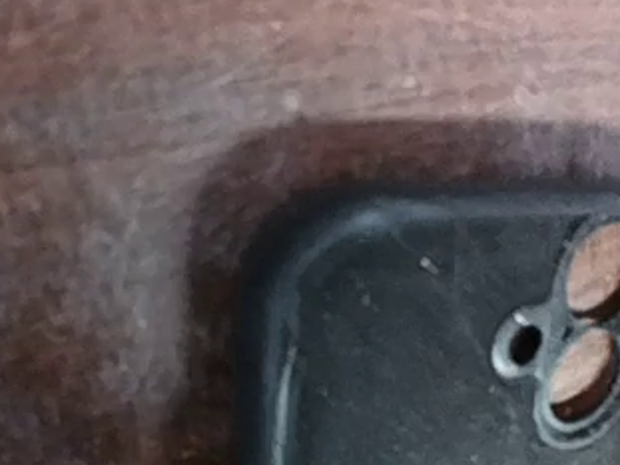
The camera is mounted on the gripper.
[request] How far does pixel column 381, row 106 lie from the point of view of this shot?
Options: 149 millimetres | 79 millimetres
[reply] 79 millimetres
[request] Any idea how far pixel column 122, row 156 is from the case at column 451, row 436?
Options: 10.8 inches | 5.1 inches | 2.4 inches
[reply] 2.4 inches
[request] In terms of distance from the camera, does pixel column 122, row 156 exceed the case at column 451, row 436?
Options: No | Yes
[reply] No
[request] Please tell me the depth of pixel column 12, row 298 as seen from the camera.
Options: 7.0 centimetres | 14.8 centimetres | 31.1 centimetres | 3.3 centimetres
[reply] 7.0 centimetres
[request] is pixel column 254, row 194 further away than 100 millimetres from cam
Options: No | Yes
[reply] No
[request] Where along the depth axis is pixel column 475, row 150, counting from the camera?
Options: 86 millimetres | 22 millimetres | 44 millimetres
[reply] 86 millimetres
